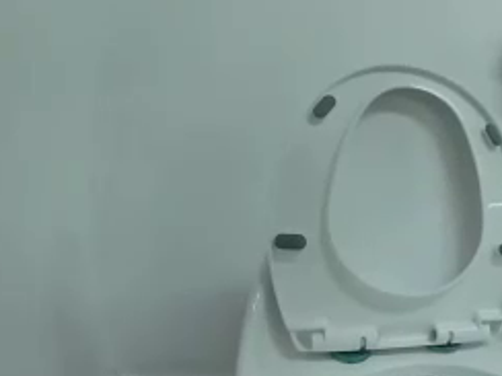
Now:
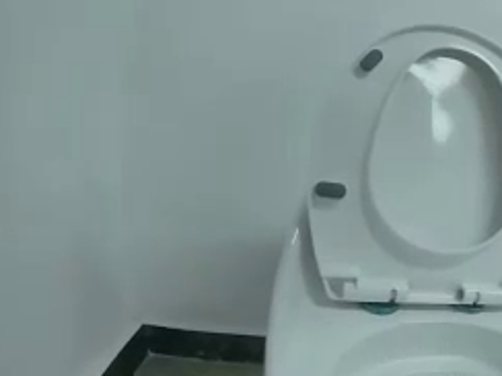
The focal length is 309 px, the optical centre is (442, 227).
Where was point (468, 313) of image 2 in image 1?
[443, 353]
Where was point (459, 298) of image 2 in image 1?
[433, 339]
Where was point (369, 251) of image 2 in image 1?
[335, 301]
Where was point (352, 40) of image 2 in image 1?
[308, 83]
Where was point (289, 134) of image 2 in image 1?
[253, 180]
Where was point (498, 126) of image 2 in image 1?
[458, 161]
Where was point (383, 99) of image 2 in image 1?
[339, 144]
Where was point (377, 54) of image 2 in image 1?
[330, 99]
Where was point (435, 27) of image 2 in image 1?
[387, 67]
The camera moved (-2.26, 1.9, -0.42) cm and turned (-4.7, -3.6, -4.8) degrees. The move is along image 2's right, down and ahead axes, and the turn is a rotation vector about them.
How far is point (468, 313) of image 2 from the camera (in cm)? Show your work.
Match in image 1: (443, 353)
Lens distortion: too large to triangulate
Estimated depth ≈ 41.9 cm
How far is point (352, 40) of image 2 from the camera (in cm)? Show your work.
Match in image 1: (308, 83)
Lens distortion: too large to triangulate
Estimated depth ≈ 60.6 cm
